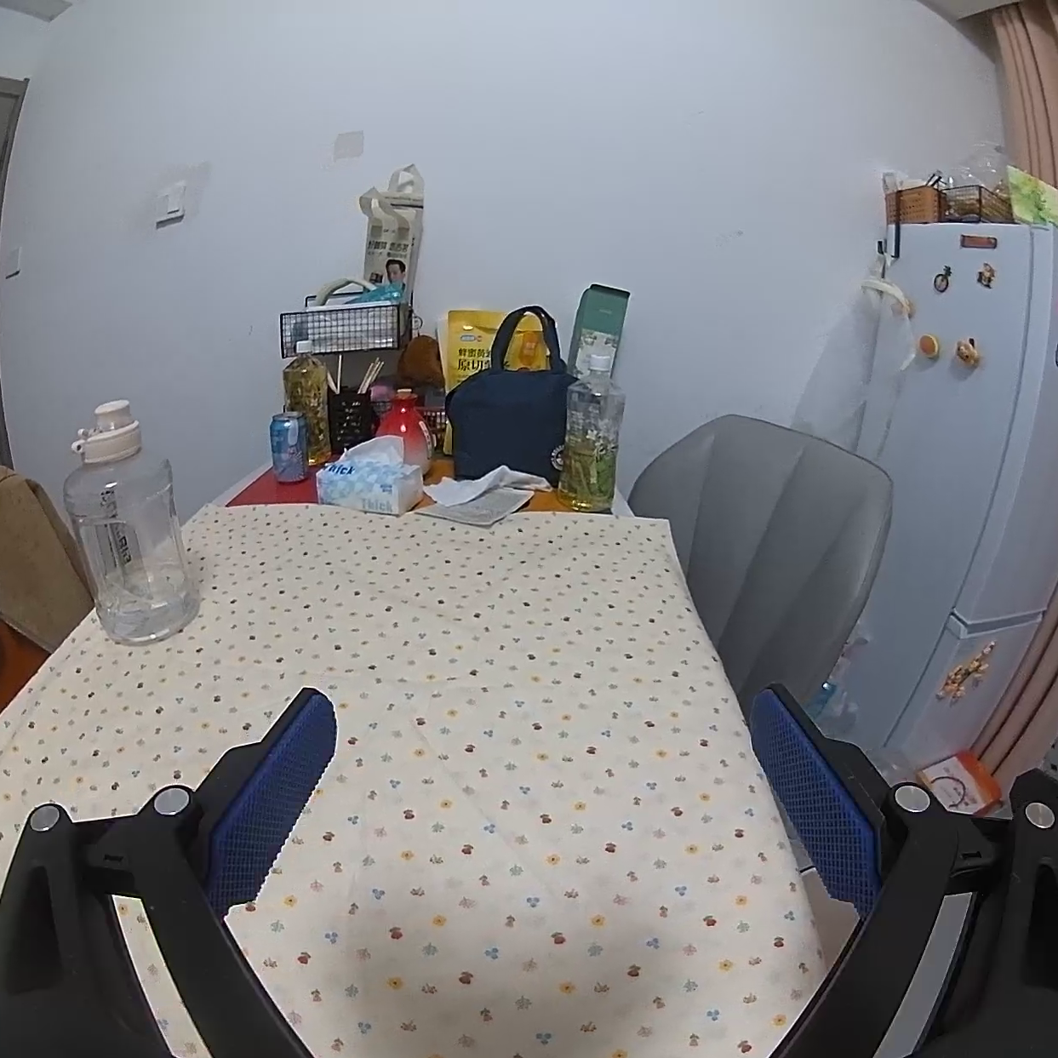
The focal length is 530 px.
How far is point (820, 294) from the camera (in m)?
1.057
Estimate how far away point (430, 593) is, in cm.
54.8
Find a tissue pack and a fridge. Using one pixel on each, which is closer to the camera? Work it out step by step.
Tissue pack: pixel (381, 486), depth ≈ 69.5 cm
Fridge: pixel (925, 677), depth ≈ 93.5 cm
Compare the depths: 69.5 < 93.5
Answer: tissue pack
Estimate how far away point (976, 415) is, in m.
0.784
